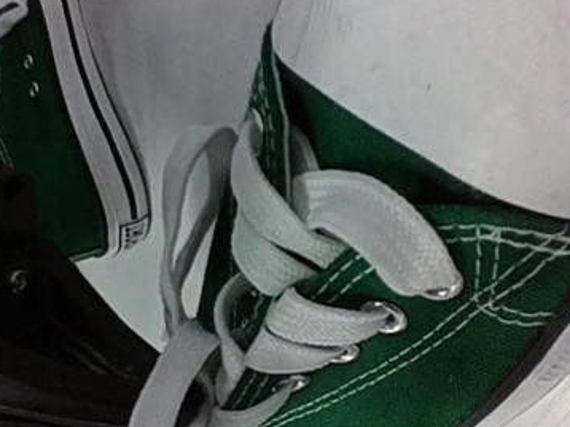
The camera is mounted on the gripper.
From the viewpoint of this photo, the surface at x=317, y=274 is ten centimetres away.
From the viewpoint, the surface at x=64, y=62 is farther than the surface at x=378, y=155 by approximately eighteen centimetres.
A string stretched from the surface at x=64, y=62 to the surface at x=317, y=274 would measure twenty-two centimetres.
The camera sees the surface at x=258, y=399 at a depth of twelve centimetres.
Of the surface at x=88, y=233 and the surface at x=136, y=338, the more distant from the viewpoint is the surface at x=88, y=233.
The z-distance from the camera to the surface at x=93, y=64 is twenty-seven centimetres.
